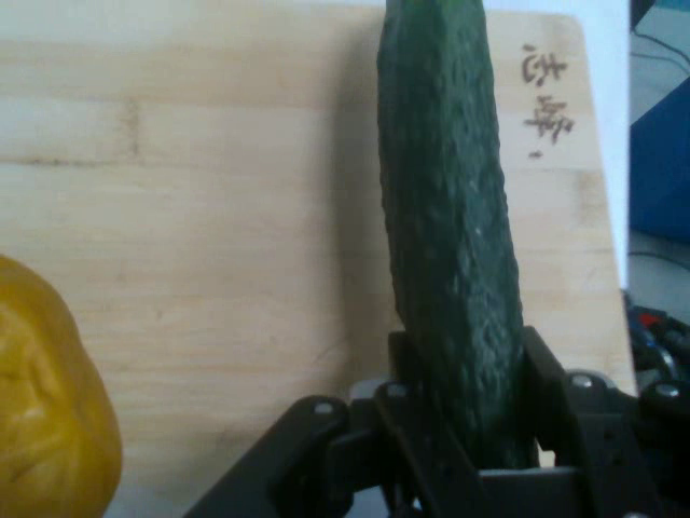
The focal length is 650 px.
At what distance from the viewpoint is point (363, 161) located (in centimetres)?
22.7

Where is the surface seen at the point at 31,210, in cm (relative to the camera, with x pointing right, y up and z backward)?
(-9.7, 1.5, -20.4)

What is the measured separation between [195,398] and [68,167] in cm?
8.4

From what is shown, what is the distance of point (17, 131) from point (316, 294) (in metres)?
0.108

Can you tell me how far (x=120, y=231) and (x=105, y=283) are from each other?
0.017 metres

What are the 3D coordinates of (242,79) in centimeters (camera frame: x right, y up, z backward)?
(-3.6, 6.2, -22.8)

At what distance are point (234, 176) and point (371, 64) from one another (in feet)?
0.218

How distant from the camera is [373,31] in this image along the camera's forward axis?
0.793 ft

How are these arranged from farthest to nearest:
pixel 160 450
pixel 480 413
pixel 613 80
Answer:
pixel 613 80
pixel 160 450
pixel 480 413

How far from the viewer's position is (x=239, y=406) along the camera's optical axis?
19.8 cm

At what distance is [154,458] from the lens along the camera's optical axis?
191 millimetres

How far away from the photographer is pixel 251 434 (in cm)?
19.6

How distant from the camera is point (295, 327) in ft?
0.680

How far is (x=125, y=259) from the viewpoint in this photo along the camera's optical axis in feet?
0.671

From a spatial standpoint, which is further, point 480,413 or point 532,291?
point 532,291

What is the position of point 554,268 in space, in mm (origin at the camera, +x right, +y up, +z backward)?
(73, -3, -229)

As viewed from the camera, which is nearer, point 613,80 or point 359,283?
point 359,283

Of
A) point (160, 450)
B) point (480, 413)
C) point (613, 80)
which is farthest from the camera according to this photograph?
point (613, 80)

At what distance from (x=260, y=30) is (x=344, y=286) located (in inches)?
3.86

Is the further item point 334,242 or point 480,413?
point 334,242

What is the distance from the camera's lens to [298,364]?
20.4cm

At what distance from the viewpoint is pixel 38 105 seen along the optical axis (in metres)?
0.214

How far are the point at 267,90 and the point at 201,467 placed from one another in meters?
0.127
